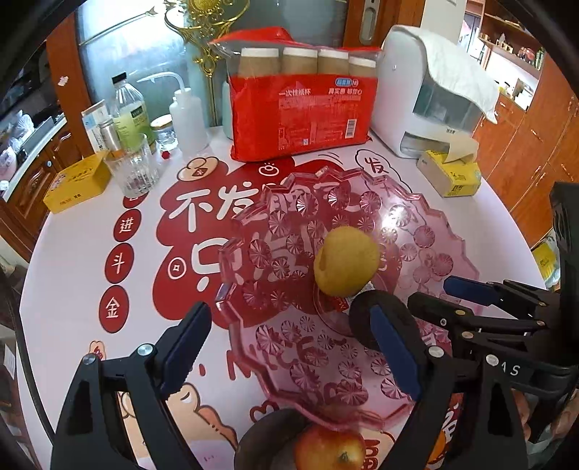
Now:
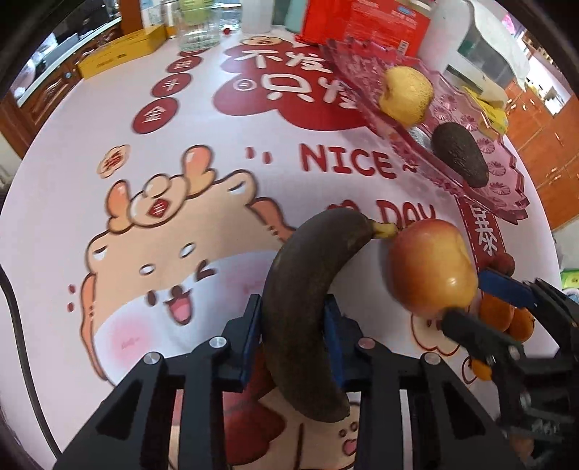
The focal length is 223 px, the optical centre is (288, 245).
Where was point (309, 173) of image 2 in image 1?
[235, 382]
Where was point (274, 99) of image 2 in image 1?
[202, 290]
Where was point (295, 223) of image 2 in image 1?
[228, 422]
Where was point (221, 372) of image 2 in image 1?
on the gripper
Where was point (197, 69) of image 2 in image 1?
[138, 237]
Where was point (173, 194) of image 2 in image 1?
hidden
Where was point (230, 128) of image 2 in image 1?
hidden
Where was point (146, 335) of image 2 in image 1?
out of view
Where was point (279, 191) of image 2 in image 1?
[214, 400]
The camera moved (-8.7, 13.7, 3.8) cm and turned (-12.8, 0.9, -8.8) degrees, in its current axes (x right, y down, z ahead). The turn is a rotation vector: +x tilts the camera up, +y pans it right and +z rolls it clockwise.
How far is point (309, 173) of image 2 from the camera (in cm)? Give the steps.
Same point in image 1: (235, 382)
Lens distortion: too large to triangulate
Estimated depth ≈ 16.9 cm
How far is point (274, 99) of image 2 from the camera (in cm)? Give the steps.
Same point in image 1: (202, 290)
Lens distortion: too large to triangulate
Estimated depth ≈ 19.9 cm
